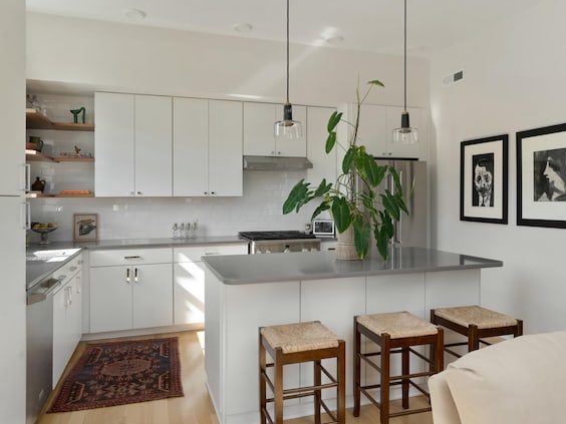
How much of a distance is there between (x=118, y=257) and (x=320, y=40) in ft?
10.2

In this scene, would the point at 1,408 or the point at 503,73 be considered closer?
the point at 1,408

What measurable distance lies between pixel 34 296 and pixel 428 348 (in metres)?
2.50

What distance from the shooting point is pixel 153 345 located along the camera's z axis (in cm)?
363

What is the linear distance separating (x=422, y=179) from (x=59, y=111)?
4.08m

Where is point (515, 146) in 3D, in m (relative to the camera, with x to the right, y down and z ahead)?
(2.19, -0.62, 3.75)

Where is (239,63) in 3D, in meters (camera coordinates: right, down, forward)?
(-0.47, -1.60, 4.18)

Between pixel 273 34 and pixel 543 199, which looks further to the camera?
pixel 273 34

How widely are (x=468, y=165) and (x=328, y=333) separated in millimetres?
3028

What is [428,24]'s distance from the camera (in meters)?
3.95

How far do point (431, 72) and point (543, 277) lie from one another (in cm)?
272

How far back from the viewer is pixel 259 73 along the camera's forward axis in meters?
4.24

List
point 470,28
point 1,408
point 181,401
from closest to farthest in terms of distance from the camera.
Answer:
point 1,408 → point 181,401 → point 470,28

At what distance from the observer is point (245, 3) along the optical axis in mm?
3447

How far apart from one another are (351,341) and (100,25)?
11.9ft

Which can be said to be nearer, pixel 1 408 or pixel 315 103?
pixel 1 408

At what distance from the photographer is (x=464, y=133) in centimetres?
436

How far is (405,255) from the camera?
292 cm

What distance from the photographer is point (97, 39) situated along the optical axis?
370 cm

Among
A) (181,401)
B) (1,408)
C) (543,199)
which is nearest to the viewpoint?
(1,408)

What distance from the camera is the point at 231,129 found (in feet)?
14.3

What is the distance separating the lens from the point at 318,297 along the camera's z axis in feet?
8.06

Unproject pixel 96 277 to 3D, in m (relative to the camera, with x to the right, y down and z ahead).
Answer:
(-1.79, 0.63, 3.70)
